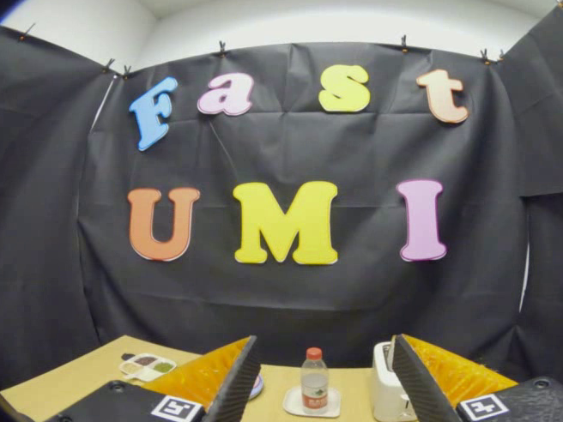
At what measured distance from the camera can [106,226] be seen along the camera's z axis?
1037mm

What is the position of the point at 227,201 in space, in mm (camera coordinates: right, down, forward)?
(-195, -37, 974)

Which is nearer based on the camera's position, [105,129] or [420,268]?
[420,268]

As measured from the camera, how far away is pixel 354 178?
0.906m

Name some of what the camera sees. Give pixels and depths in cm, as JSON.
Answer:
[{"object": "white toaster", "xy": [390, 395], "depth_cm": 36.4}, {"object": "white square coaster", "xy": [294, 404], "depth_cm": 50.9}]

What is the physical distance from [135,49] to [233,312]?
6.238ft

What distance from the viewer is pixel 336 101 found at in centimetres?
95.0

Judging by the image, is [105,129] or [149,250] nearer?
[149,250]

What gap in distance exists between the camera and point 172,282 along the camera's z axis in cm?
96.0

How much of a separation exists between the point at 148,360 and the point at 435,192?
114.4 cm

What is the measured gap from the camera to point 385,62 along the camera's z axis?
93.0 cm

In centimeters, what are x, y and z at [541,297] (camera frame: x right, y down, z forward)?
(81.5, 31.7, 54.0)

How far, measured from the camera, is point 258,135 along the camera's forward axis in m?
0.981

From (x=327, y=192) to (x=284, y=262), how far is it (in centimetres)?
30.2

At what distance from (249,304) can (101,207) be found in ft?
2.699

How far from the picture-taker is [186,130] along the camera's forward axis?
104.7 centimetres

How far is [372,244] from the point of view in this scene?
33.55 inches
